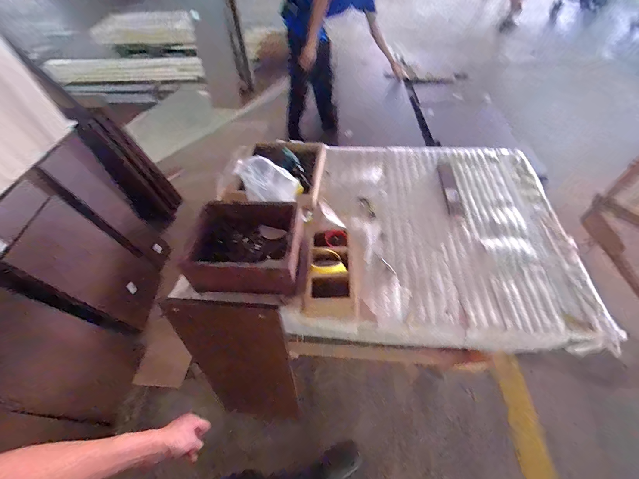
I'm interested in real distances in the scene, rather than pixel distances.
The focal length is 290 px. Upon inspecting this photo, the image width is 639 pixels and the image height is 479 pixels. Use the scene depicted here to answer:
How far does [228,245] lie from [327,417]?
1.030m

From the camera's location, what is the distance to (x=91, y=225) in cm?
130.9

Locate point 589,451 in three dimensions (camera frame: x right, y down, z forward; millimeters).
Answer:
(1416, 1109, 1531)

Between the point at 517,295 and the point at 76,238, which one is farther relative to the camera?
the point at 76,238

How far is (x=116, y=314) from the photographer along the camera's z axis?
4.970ft

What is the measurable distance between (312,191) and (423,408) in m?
1.157

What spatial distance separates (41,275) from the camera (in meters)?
1.218

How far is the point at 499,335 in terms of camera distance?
82.1cm

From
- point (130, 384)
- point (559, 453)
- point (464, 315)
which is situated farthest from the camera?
point (559, 453)

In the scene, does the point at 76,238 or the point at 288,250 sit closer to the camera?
the point at 288,250

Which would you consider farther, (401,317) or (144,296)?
(144,296)

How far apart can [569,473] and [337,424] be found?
4.220ft

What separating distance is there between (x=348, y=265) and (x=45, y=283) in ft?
4.215

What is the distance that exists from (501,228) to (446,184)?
26.7 centimetres

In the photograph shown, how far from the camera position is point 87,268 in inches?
53.77

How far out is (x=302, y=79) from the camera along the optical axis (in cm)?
235.1

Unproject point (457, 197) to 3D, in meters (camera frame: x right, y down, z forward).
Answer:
(0.532, -0.164, 1.127)

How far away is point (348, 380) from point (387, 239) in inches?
33.07

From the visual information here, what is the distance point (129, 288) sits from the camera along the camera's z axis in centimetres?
156.7

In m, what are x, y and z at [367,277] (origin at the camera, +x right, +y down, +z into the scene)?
(0.149, 0.118, 0.916)

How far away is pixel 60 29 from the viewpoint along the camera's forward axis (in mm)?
1858

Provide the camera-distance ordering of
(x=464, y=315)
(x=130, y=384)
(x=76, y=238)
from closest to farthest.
1. (x=464, y=315)
2. (x=76, y=238)
3. (x=130, y=384)

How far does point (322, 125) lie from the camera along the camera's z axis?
8.815 feet
